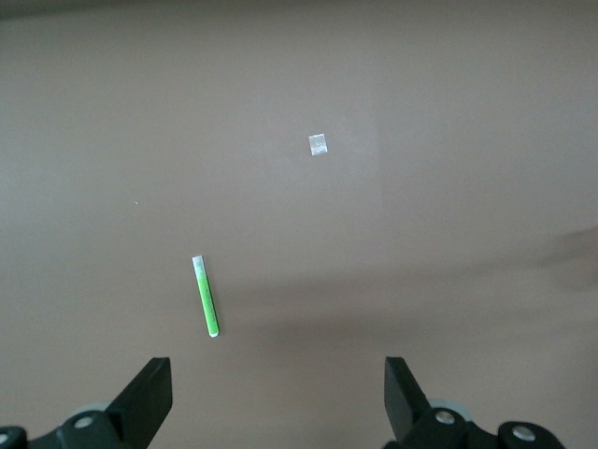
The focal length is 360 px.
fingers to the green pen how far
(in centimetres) About 43.6 cm
